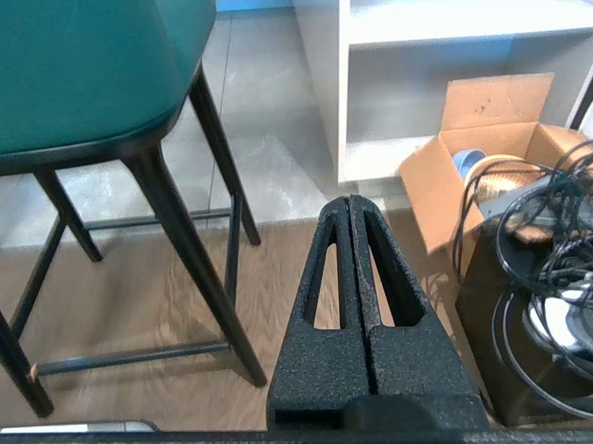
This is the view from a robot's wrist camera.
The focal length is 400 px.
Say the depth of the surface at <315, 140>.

138 centimetres

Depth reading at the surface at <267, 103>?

159 centimetres

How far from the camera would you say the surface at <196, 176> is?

127 centimetres

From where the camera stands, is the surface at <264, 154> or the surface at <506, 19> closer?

the surface at <506, 19>

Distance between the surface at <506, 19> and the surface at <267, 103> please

96 centimetres

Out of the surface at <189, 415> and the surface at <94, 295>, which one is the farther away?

the surface at <94, 295>

